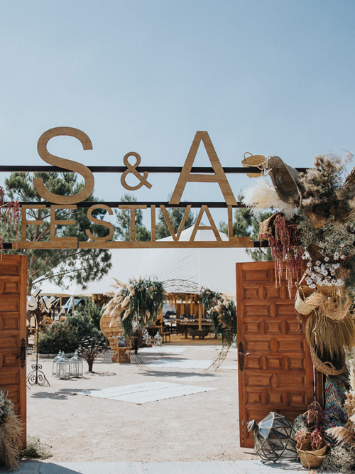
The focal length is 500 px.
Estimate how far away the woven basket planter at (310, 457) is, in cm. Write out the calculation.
Endpoints: (296, 450), (326, 450)
Actual size ≈ 35.0 cm
Size in the image = 326 - 296 = 30 px
Depth = focal length * actual size / size in the image = 500 * 35.0 / 30 = 583.3 cm
